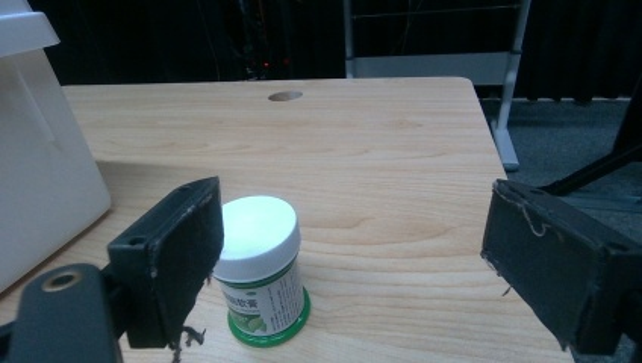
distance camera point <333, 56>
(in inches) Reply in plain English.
Point <333, 56> appears at a camera distance of 77.8 inches.
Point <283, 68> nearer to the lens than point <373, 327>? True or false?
False
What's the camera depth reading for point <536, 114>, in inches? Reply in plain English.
Point <536, 114> sits 74.4 inches from the camera.
